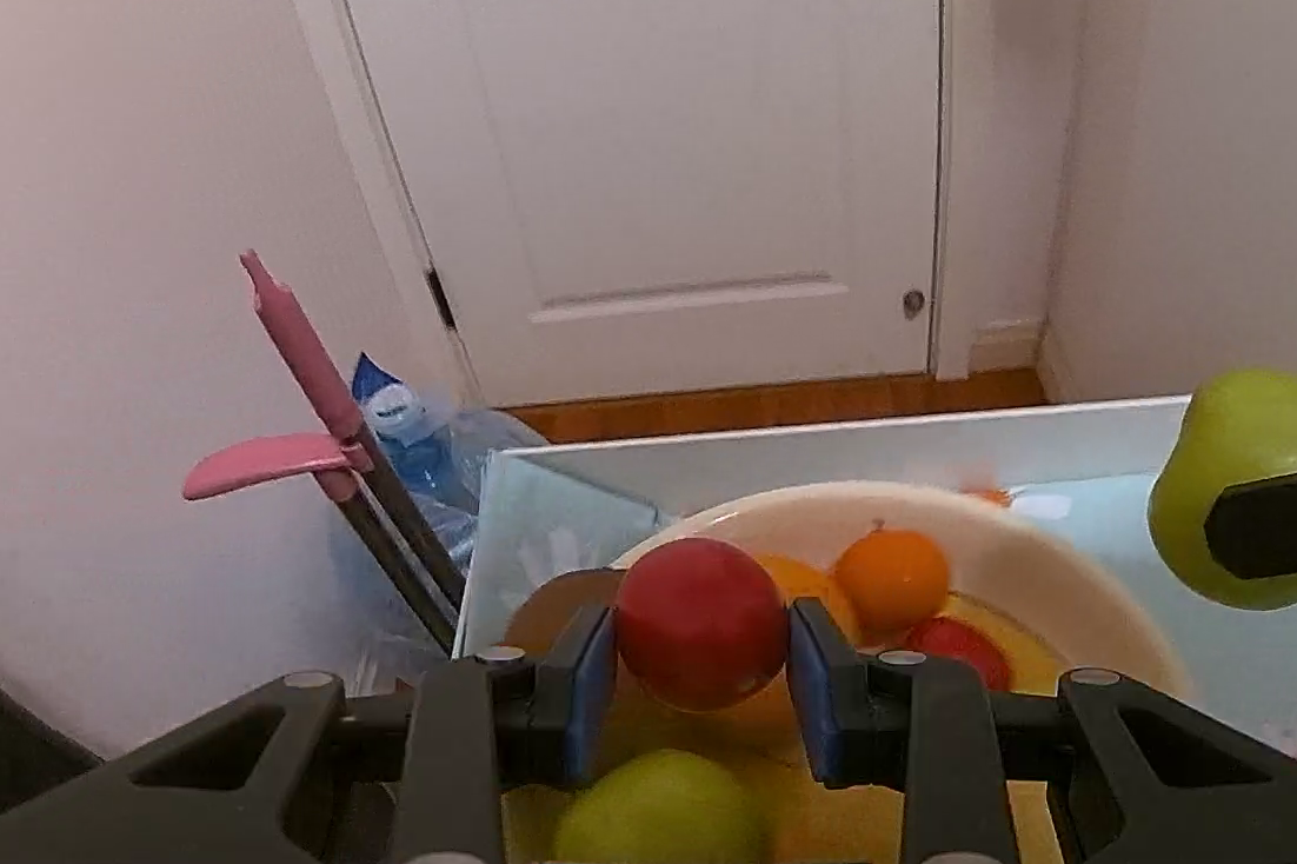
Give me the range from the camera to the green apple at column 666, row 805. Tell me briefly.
19.1 cm.

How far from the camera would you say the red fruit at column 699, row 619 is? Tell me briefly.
14.1 cm.

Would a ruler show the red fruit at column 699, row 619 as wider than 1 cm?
yes

